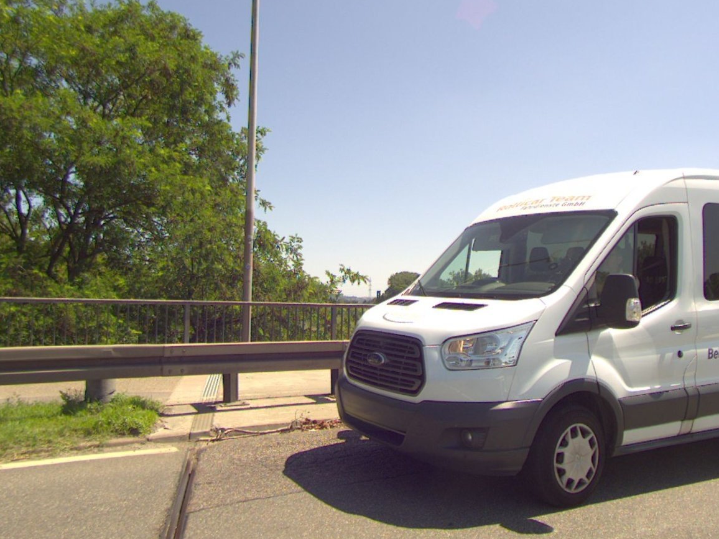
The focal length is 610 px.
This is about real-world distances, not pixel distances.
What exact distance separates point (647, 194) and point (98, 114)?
8415mm

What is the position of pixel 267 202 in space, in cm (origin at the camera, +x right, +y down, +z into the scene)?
(-227, -158, 1499)

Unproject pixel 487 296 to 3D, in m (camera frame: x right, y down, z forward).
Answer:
(1.00, 0.21, 4.85)

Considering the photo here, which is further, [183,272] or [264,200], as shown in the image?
[264,200]

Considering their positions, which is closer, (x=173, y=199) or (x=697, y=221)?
(x=697, y=221)

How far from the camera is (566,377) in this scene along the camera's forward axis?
13.8 feet

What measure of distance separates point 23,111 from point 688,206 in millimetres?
9382

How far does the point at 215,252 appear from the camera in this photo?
32.9ft

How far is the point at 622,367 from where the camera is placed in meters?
4.40

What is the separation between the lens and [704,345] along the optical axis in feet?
16.2

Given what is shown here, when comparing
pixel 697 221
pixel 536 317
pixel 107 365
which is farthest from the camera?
pixel 107 365

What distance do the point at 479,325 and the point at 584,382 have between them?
0.78m

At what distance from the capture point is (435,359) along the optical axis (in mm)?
4810

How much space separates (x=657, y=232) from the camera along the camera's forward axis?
15.6 ft

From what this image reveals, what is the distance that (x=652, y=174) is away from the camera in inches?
226

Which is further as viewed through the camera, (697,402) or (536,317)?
(697,402)

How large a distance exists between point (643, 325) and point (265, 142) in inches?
464

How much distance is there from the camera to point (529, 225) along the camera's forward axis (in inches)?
238

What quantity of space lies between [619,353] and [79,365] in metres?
4.46

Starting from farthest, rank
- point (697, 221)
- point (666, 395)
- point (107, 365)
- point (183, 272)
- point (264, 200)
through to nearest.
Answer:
1. point (264, 200)
2. point (183, 272)
3. point (107, 365)
4. point (697, 221)
5. point (666, 395)

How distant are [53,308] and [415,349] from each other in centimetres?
567

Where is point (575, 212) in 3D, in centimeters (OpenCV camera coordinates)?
(184, -47, 537)

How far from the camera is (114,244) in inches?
466
